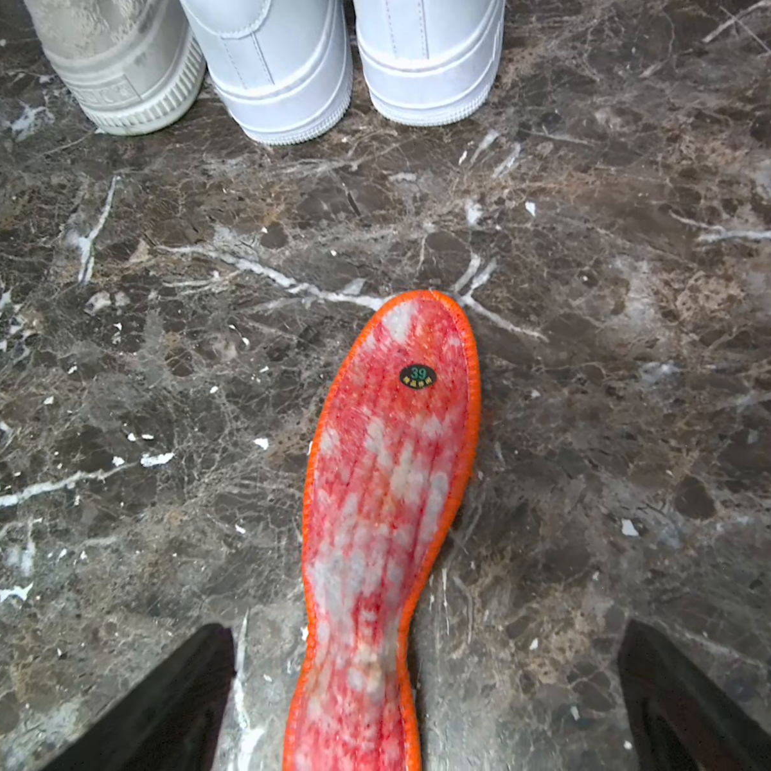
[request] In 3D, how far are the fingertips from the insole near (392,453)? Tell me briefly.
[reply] The gap is 10 centimeters.
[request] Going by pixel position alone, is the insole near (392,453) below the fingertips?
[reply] No.
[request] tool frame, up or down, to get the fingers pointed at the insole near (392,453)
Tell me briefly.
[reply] It's down in the gripper's frame.
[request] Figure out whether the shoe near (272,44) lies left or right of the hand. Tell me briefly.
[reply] Going by the photo, left.
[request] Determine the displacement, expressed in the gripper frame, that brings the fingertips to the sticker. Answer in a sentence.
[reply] That's 0 centimeters to the left, 0 centimeters up and 13 centimeters forward.
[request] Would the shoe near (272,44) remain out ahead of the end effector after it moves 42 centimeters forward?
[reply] no
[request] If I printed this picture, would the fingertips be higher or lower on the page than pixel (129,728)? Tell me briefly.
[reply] The fingertips are higher in the picture.
